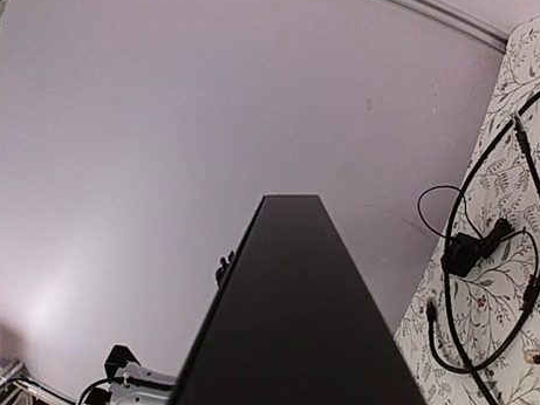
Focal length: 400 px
**Given pixel 62,234 and pixel 272,42, return the one closer to the camera.**
pixel 272,42

**Estimate how far from the lens pixel 154,336 is. In centimeters, please. A rough figure will do.**
74

**Need depth of pixel 41,351 from the camera. In centimeters, please. A rough figure will do.**
78

**Length of the straight line joining pixel 41,351 and pixel 62,234? In centimeters, please. A rough figure will do.**
32

**What's the z-distance of pixel 47,82 from the camera? In centimeters, please. A rough figure will do.**
66

**How far is pixel 145,63 from me, looking through this camera? In centimeters, please. A rough figure will do.**
64

**How far is pixel 330,117 from where the picture was taken? In centimeters, please. A rough figure will do.**
63

